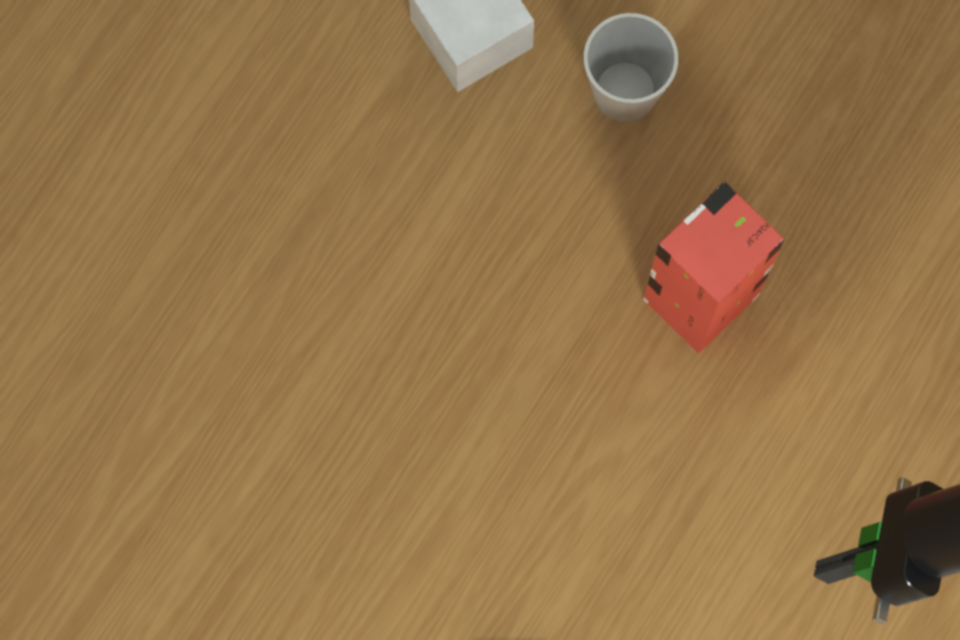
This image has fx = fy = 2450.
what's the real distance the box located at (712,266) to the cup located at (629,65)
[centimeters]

29 cm.

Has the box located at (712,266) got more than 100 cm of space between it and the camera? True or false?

True.

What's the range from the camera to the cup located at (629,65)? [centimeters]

207 cm.

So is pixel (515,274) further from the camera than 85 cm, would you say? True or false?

True.

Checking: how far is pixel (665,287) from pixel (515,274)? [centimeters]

15 cm.

